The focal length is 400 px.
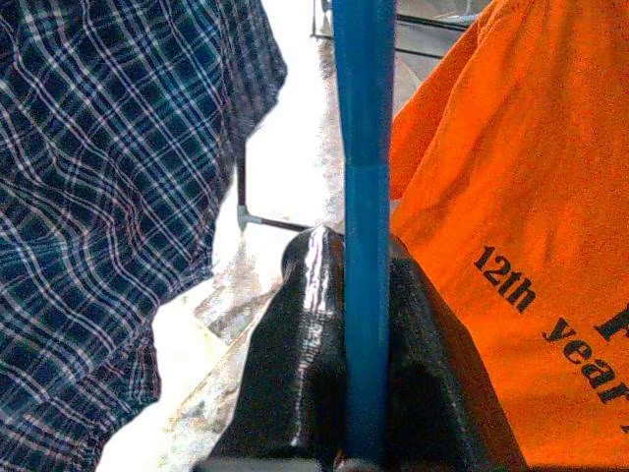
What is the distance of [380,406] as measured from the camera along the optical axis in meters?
0.061

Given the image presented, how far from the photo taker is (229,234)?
2.936 ft

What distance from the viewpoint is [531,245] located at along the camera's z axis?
0.300 m

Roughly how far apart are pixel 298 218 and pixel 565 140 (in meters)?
0.677

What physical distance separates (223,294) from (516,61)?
0.691 m

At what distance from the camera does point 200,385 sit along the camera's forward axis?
743 millimetres

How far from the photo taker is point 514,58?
0.274 m

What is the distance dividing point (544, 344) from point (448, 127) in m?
0.181

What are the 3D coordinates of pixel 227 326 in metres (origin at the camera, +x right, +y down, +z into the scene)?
(-0.170, 0.190, 0.799)

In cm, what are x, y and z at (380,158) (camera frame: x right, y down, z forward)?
(1.0, -1.1, 5.9)

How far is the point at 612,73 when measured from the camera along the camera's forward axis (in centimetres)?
24.5

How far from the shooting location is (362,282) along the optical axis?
6.0cm

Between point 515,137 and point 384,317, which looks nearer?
point 384,317

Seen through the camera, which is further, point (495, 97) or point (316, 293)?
point (495, 97)

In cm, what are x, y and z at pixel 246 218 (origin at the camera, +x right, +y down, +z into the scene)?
(-15.0, -2.9, 90.7)

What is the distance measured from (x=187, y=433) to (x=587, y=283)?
2.205 ft

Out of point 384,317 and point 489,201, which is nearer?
point 384,317

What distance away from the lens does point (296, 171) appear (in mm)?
971

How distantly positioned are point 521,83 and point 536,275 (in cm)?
14.1

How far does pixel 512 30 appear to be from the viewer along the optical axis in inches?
10.67

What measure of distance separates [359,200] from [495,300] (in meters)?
0.301
